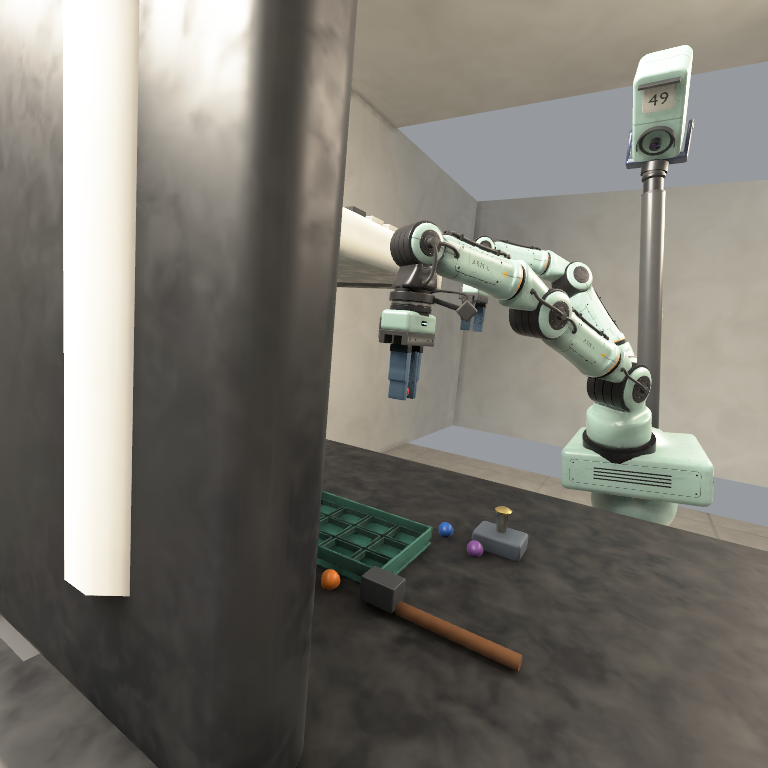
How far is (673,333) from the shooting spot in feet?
13.85

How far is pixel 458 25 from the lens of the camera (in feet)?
7.30

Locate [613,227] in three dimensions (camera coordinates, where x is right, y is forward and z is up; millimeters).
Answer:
(2337, 4425, 1594)

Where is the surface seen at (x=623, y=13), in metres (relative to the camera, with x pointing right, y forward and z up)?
(1.129, 2.049, 1.747)

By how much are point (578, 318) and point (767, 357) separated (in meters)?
4.30

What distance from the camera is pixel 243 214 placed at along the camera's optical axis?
9.23 inches

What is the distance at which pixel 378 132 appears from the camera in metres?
3.24

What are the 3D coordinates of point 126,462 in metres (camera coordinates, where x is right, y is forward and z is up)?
(-0.178, 0.301, -0.054)

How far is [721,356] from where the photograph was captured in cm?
404.2

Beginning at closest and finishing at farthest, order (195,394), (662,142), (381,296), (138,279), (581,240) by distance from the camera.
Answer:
(195,394)
(138,279)
(662,142)
(381,296)
(581,240)

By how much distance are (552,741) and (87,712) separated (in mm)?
381

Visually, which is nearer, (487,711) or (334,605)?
(487,711)

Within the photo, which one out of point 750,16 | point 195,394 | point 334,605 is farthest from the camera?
point 750,16

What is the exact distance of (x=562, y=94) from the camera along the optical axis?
2.75 m

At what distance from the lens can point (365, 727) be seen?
1.178 feet

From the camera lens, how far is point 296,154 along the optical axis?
235 mm

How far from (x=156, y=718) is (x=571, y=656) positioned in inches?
15.59

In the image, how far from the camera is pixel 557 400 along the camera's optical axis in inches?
189.05

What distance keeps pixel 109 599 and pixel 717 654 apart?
2.025ft

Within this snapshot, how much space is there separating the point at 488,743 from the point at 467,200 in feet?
16.90

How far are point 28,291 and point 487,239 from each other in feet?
3.57

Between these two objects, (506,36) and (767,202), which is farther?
(767,202)
